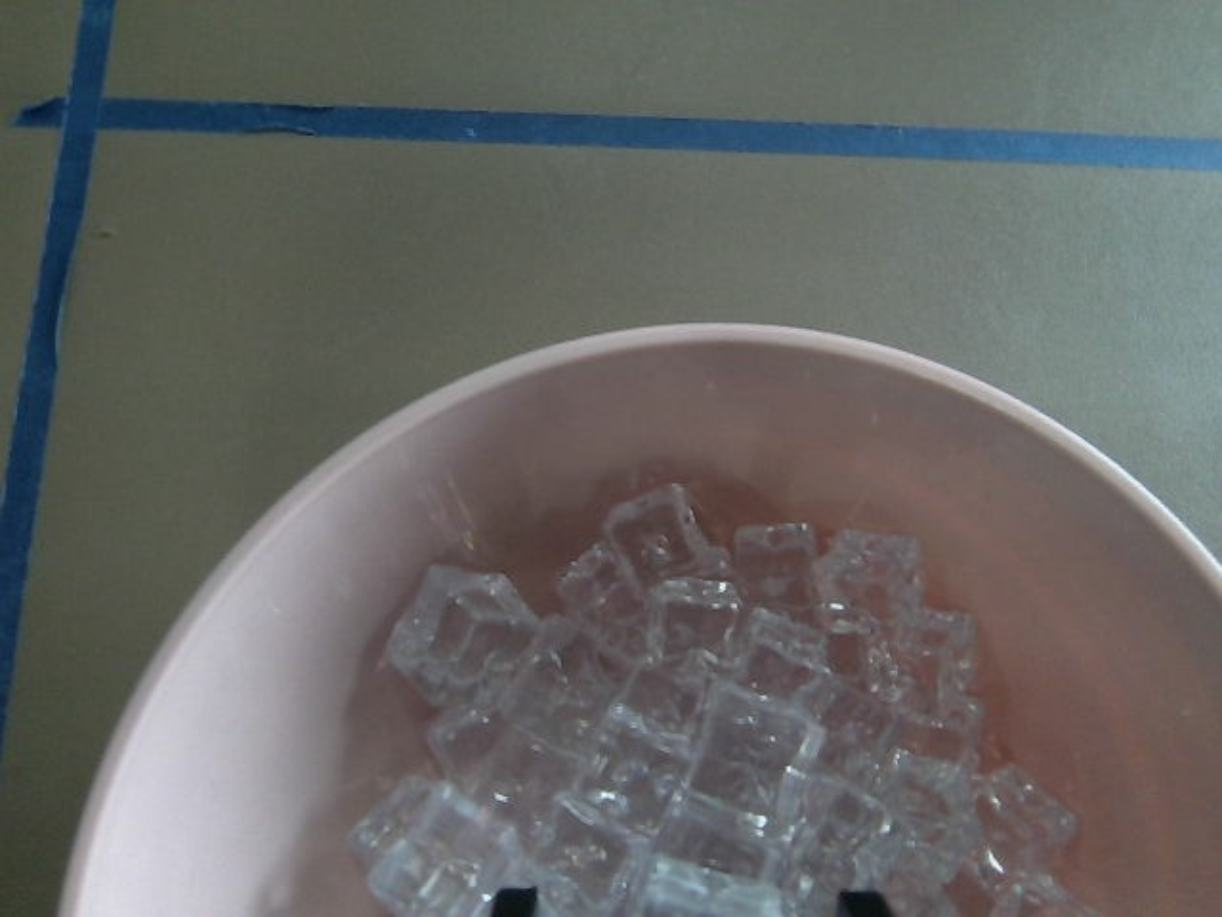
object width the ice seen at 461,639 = 1.1 inches
